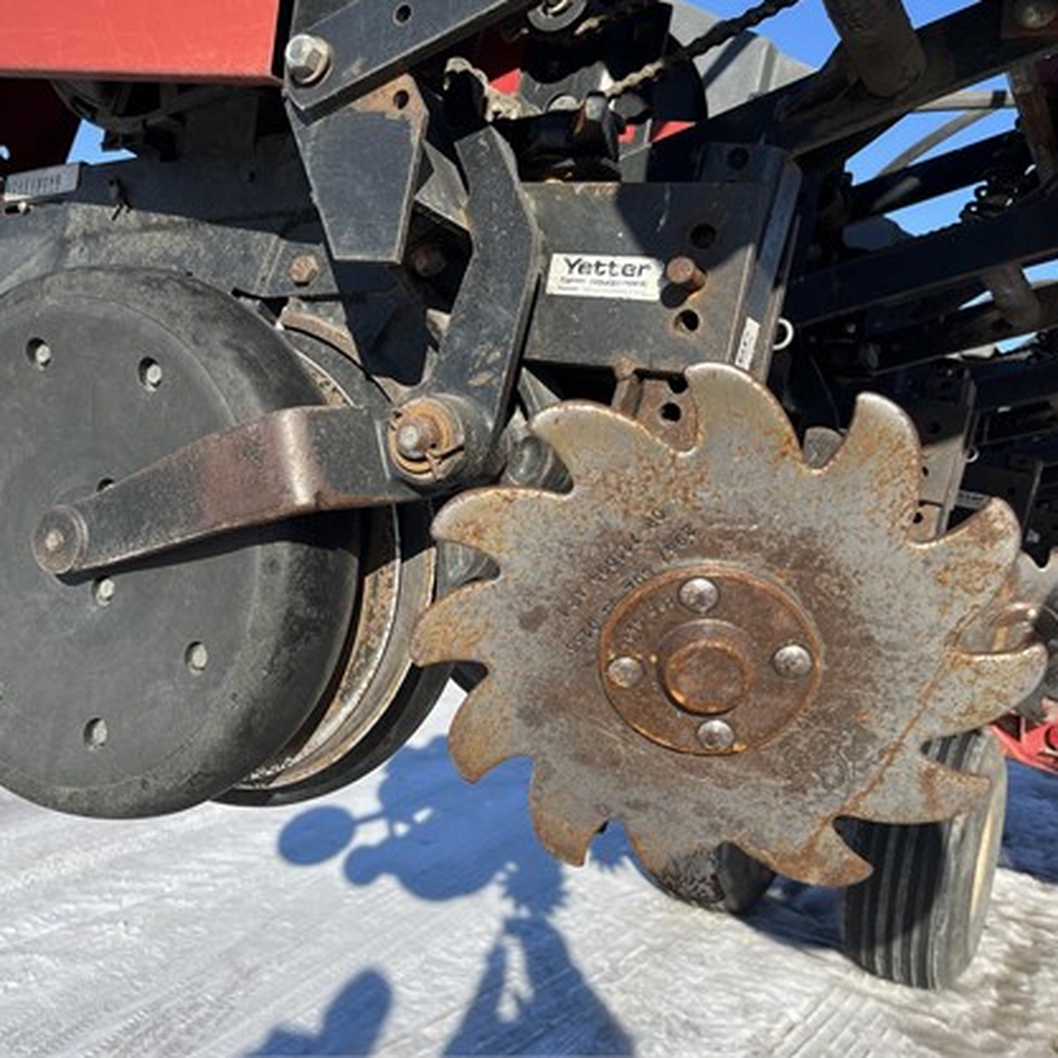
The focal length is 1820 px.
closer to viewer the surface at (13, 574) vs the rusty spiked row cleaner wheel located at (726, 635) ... The rusty spiked row cleaner wheel located at (726, 635)
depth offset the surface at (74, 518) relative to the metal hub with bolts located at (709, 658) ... 16 cm
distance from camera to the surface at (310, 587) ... 106 cm
